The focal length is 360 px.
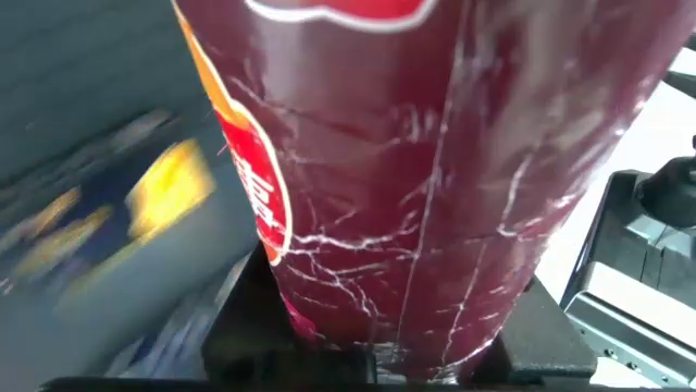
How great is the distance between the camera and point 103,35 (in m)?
0.268

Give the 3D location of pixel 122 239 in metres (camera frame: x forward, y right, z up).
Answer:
(0.334, -0.212, -0.036)

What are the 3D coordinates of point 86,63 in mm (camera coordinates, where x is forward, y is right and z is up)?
(270, -199, 105)

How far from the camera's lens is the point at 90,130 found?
0.294 metres

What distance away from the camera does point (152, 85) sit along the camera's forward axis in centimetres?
31.5

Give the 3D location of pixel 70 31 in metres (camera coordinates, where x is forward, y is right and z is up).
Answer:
(0.252, -0.198, 0.121)

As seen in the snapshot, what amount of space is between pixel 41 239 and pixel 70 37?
0.529ft

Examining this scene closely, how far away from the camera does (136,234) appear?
34.1 centimetres

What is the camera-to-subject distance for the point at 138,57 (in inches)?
11.57

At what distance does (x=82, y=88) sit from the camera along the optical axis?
0.906 feet

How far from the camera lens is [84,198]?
0.990ft

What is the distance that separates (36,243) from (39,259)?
0.016 metres

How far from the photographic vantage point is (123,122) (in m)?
0.311

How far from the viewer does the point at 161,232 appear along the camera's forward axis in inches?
14.05

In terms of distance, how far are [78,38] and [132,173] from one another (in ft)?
0.374

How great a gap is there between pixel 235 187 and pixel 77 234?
152 millimetres

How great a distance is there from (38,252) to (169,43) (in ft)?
0.674
